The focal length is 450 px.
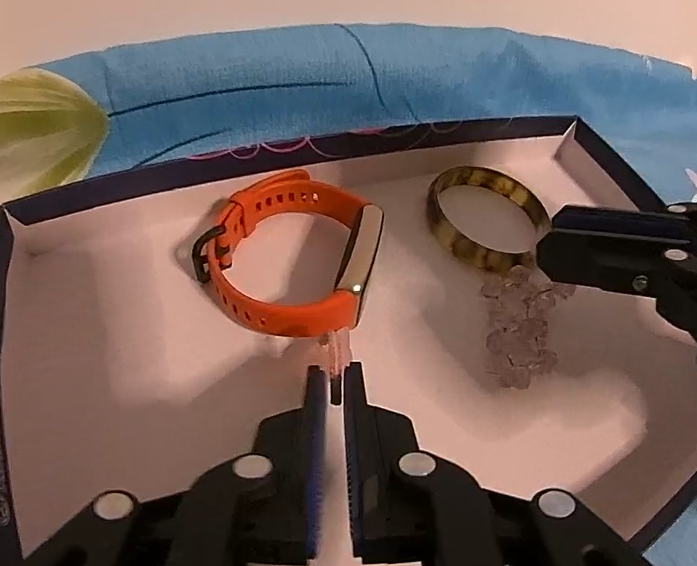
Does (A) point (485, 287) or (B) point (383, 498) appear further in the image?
(A) point (485, 287)

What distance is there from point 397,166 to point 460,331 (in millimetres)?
84

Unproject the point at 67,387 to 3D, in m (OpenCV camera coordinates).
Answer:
(-0.093, 0.036, 0.126)

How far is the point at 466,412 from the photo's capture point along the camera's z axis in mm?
145

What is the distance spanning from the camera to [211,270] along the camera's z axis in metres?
0.148

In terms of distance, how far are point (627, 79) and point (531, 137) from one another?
209 millimetres

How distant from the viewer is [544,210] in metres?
0.203

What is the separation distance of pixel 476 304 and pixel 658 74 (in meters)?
0.379

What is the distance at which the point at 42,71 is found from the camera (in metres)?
0.170

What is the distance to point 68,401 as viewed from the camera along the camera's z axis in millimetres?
123

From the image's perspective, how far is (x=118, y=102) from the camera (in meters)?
0.194

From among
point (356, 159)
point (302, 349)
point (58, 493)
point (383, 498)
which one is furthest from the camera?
point (356, 159)

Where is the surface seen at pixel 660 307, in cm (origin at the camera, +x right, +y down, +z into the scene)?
(9.2, 0.8, 10.9)

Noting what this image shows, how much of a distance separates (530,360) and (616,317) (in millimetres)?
59

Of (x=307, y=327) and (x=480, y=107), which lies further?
(x=480, y=107)

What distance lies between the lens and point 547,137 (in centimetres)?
23.2

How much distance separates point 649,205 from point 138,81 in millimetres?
275

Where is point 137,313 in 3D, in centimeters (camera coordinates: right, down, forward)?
(-7.5, 1.1, 14.8)

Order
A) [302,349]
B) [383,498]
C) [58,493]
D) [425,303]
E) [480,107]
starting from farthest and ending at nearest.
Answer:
[480,107], [425,303], [302,349], [58,493], [383,498]

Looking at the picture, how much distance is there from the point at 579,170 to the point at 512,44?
0.344 ft

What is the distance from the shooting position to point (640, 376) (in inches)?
6.40

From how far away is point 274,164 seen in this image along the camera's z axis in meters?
0.178
